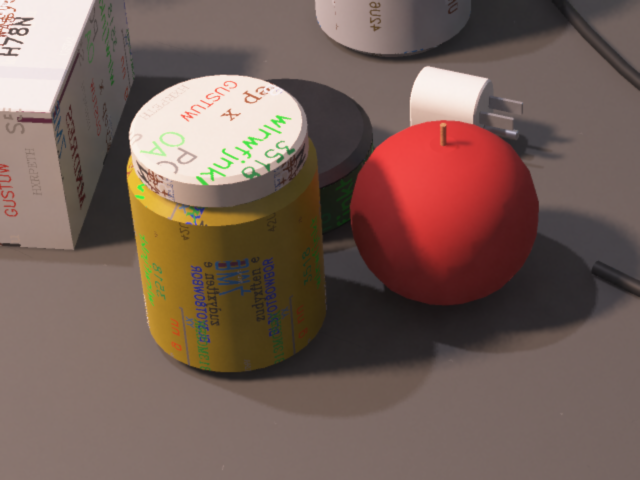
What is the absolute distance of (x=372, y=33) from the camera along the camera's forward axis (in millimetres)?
1004

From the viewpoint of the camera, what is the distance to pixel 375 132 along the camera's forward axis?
0.972 metres

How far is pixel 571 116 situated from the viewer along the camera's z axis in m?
0.974

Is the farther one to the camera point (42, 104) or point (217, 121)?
point (42, 104)

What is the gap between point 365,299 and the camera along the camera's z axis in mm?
883

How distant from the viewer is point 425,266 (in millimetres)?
836

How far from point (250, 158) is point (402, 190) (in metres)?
0.075

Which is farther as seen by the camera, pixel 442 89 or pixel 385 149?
pixel 442 89

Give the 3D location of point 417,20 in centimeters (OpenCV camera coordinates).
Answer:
(4.8, -10.7, 99.9)

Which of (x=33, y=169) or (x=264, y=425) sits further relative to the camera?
(x=33, y=169)

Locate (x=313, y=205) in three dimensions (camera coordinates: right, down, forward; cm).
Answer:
(-0.3, -1.4, 81.9)

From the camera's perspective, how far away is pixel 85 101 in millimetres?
923

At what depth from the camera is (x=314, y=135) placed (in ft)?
3.003

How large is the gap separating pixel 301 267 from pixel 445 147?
0.258 ft

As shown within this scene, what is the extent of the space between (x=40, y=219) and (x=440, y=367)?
194 millimetres

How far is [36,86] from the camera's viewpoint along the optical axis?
0.880m

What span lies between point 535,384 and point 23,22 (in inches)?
11.16
